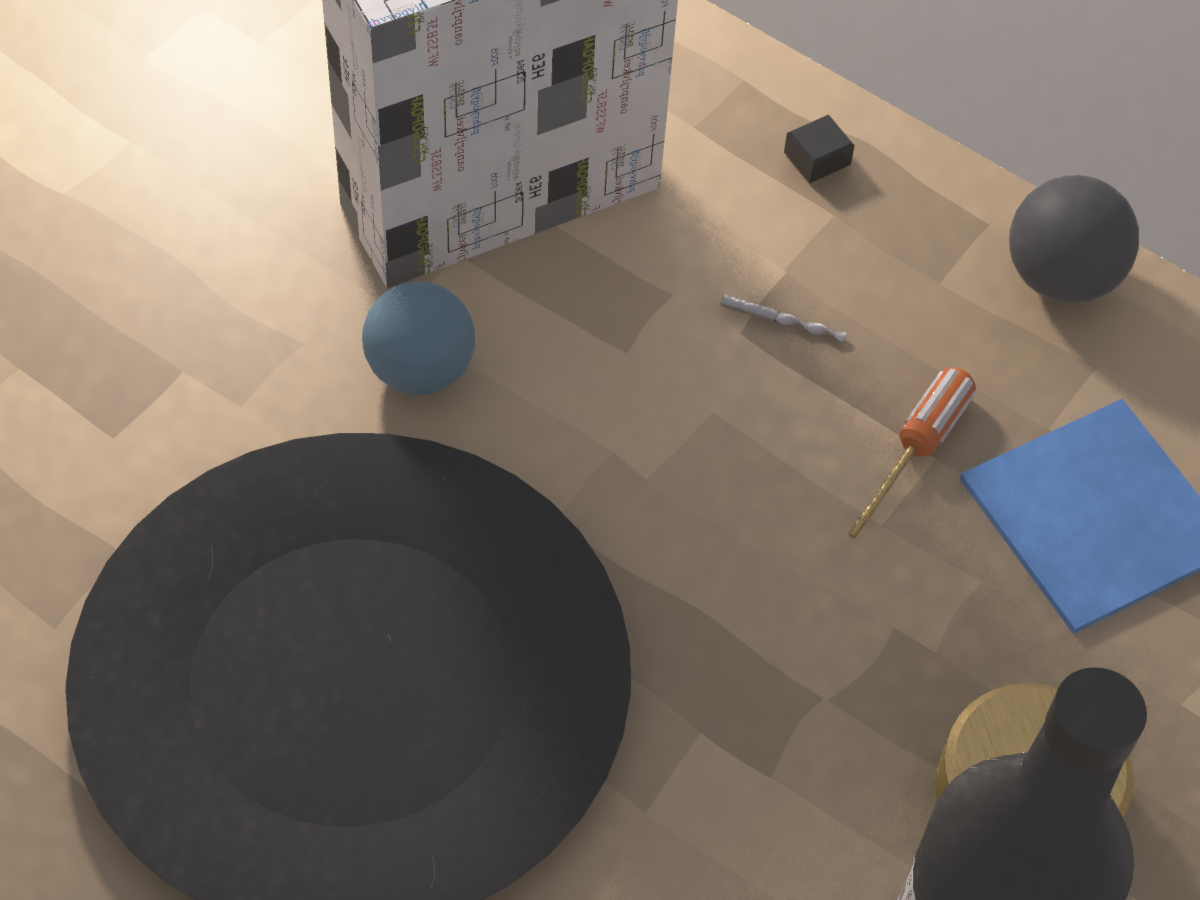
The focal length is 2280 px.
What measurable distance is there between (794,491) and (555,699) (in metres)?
0.171

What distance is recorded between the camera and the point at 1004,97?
1586 millimetres

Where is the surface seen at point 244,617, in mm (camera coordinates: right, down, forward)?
(-169, 79, 1083)

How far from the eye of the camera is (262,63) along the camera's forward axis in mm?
1279

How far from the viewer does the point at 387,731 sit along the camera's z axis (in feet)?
3.457

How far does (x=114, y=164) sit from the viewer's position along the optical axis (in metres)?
1.235

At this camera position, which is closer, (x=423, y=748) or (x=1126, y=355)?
(x=423, y=748)

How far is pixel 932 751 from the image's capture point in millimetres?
1064

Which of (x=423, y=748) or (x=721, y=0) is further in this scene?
(x=721, y=0)

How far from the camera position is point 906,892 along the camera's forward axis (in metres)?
0.882

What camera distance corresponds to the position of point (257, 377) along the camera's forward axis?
1163 millimetres

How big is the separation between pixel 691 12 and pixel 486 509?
362mm

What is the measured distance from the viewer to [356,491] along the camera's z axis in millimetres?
1116

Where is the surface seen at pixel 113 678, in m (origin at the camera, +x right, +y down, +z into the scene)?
(-0.225, 0.106, 1.054)

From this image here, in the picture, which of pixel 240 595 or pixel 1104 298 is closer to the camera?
pixel 240 595

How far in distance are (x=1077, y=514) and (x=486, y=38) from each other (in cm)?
37.2

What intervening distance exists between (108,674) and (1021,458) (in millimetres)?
460
